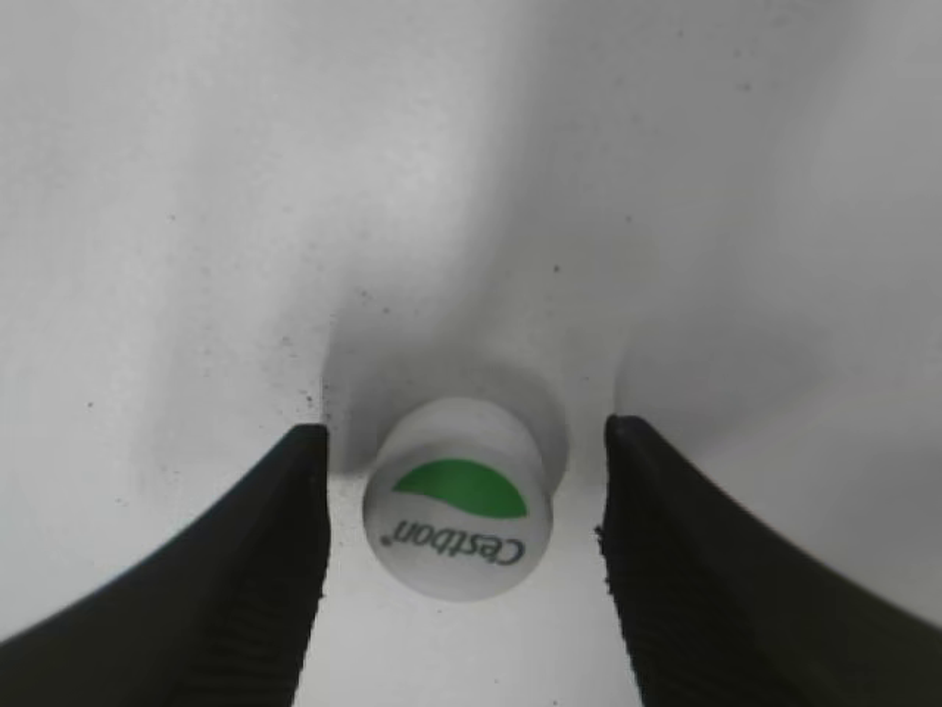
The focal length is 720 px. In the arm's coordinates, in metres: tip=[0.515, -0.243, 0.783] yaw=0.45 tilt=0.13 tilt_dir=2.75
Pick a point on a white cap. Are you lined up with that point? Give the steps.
White cap: at (458, 516)
Spot straight below the gripper: (467, 477)
Offset right in the image ≈ -0.001 m
Offset up in the image ≈ -0.002 m
Image right, in the arm's axes = (cos(yaw), sin(yaw)) = (cos(0.45), sin(0.45)) = (0.900, 0.435)
Image up, in the arm's axes = (-sin(yaw), cos(yaw)) = (-0.435, 0.900)
Move = offset right × image right + offset up × image up = -0.001 × (0.900, 0.435) + (-0.002) × (-0.435, 0.900) = (0.000, -0.002) m
New position = tip + move = (0.515, -0.243) + (0.000, -0.002) = (0.515, -0.245) m
Distance to move = √(0.000² + (-0.002)²) = 0.002 m
Lined up (within 0.02 m)? 0.002 < 0.02, so yes
